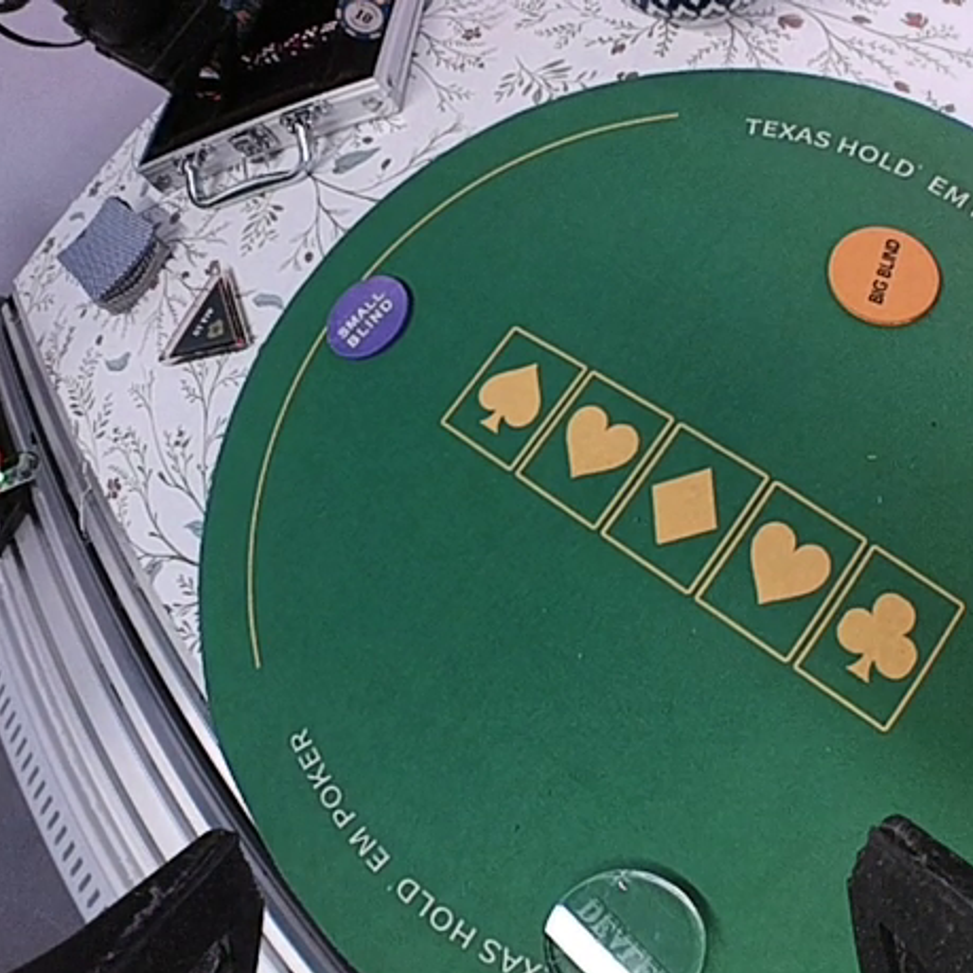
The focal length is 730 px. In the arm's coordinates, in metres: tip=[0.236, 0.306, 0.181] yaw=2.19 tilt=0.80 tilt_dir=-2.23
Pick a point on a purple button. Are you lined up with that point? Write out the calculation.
Purple button: pixel (369, 319)
Going straight down, the gripper lands at: (690, 782)
Offset right in the image ≈ -0.138 m
Offset up in the image ≈ 0.217 m
Image right, in the arm's axes = (cos(yaw), sin(yaw)) = (cos(2.19), sin(2.19)) = (-0.580, 0.814)
Image up, in the arm's axes = (-sin(yaw), cos(yaw)) = (-0.814, -0.580)
Move = offset right × image right + offset up × image up = -0.138 × (-0.580, 0.814) + 0.217 × (-0.814, -0.580) = (-0.097, -0.238) m
Goal = tip + move = (0.236, 0.306) + (-0.097, -0.238) = (0.139, 0.068) m
Distance to move = √((-0.097)² + (-0.238)²) = 0.257 m
Lined up (within 0.02 m)? 0.257 ≥ 0.02, so no
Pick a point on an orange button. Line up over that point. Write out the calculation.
Orange button: pixel (882, 274)
Going straight down, the gripper lands at: (690, 782)
Offset right in the image ≈ 0.102 m
Offset up in the image ≈ 0.195 m
Image right, in the arm's axes = (cos(yaw), sin(yaw)) = (cos(2.19), sin(2.19)) = (-0.580, 0.814)
Image up, in the arm's axes = (-sin(yaw), cos(yaw)) = (-0.814, -0.580)
Move = offset right × image right + offset up × image up = 0.102 × (-0.580, 0.814) + 0.195 × (-0.814, -0.580) = (-0.218, -0.030) m
Goal = tip + move = (0.236, 0.306) + (-0.218, -0.030) = (0.018, 0.276) m
Distance to move = √((-0.218)² + (-0.030)²) = 0.220 m
Lined up before the move (within 0.02 m)? 0.220 ≥ 0.02, so no
